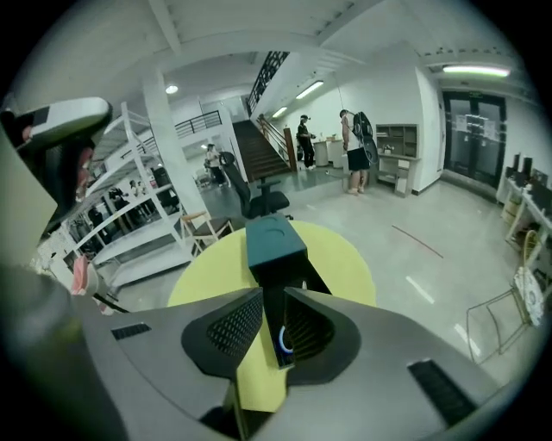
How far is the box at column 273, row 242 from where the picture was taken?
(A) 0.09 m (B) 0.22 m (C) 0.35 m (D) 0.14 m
(C) 0.35 m
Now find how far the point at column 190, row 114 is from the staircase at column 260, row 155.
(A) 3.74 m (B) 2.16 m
(A) 3.74 m
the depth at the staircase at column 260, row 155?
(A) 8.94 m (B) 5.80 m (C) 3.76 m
(C) 3.76 m
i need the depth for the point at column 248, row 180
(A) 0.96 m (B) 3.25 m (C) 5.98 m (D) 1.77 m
(B) 3.25 m
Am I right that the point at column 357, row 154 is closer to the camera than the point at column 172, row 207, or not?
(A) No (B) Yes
(B) Yes
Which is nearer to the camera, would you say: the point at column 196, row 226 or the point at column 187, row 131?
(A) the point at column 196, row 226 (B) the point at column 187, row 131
(A) the point at column 196, row 226
